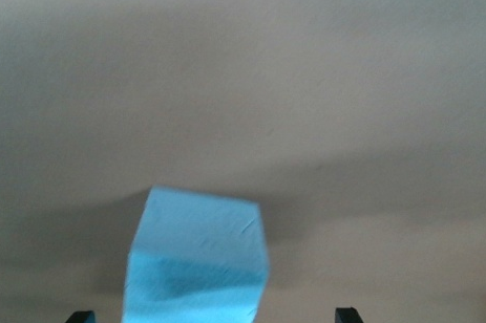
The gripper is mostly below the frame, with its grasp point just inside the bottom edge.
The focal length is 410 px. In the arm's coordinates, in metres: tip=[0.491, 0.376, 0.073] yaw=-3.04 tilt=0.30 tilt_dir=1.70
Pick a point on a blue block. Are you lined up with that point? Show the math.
Blue block: pixel (196, 277)
Where the gripper would land: (216, 308)
Gap right in the image ~ -0.007 m
Gap up in the image ~ 0.016 m
Image right, in the arm's axes = (cos(yaw), sin(yaw)) = (cos(-3.04), sin(-3.04)) = (-0.995, -0.101)
Image up, in the arm's axes = (-sin(yaw), cos(yaw)) = (0.101, -0.995)
Move = gap right * image right + gap up * image up = -0.007 * (-0.995, -0.101) + 0.016 * (0.101, -0.995) = (0.009, -0.015) m
Goal = tip + move = (0.491, 0.376) + (0.009, -0.015) = (0.500, 0.361) m
Length of the move = sqrt(0.009**2 + (-0.015)**2) = 0.017 m
Lined up (within 0.02 m)? 0.017 < 0.02, so yes
